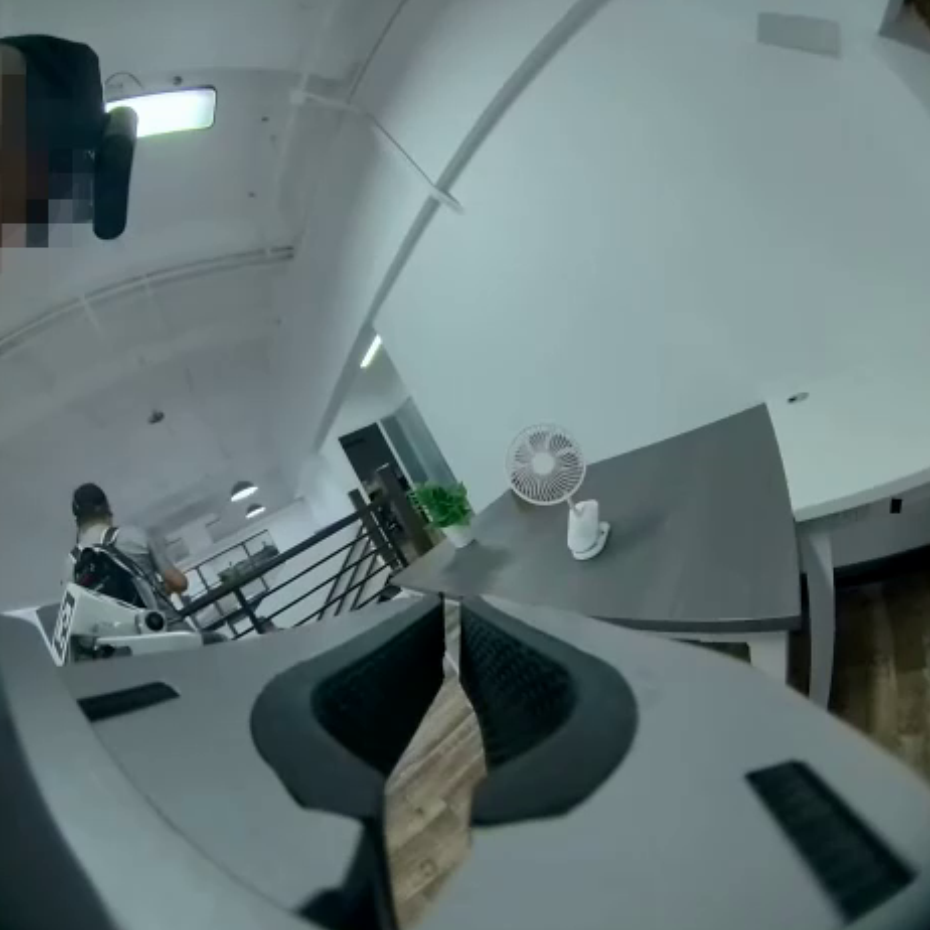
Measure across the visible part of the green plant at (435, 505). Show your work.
Actual span: about 20.0 cm
Endpoints: (415, 505), (470, 505)
Span in pixels = 470 - 415 = 55 px
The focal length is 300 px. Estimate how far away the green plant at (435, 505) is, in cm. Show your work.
Depth = focal length * actual span / span in pixels = 300 * 20.0 / 55 = 109.1 cm
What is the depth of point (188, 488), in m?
4.830
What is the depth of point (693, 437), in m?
0.793
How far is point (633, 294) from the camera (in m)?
0.839
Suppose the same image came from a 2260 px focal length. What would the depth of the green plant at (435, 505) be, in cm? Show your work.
Depth = focal length * actual span / span in pixels = 2260 * 20.0 / 55 = 821.8 cm
